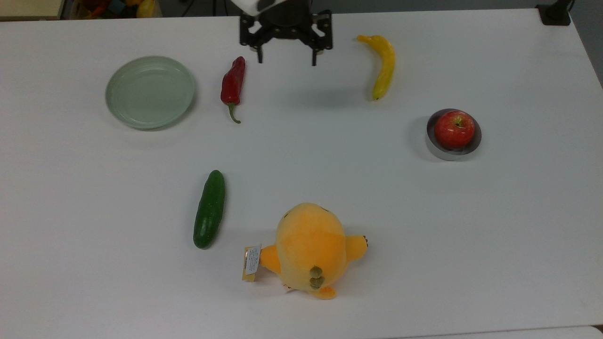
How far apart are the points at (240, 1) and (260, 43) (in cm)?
15.1
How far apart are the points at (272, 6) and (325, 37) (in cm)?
11.1
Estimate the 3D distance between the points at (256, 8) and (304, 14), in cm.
9.7
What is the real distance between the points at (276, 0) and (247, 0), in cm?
4.2
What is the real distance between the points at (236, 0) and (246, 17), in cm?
10.1
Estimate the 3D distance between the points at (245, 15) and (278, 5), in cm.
8.1
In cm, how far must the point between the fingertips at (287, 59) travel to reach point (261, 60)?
4.6
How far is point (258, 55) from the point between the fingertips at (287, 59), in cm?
5.3
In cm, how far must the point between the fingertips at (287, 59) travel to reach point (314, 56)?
5.4
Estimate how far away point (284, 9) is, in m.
0.586
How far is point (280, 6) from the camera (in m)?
0.582
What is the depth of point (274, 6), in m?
0.584
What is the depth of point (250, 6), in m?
0.528
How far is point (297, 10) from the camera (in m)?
0.592
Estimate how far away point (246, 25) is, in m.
0.648
